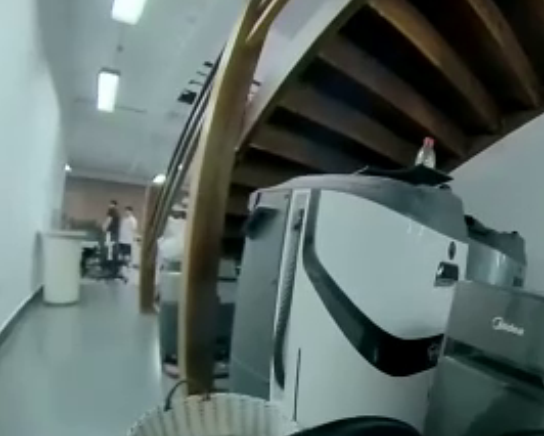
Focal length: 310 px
The camera is separated from the spot at pixel (360, 129) by 5.5 ft.
The photo places the spot at pixel (461, 420) at a depth of 1.0 ft.
The straight-line distance between the spot at pixel (461, 420) and the spot at pixel (146, 332) is 9.1 ft.
Measured from the camera, the closer of the spot at pixel (146, 332) and the spot at pixel (506, 146) is the spot at pixel (506, 146).
The distance between the lens and the spot at pixel (221, 359) is 5.5 ft.
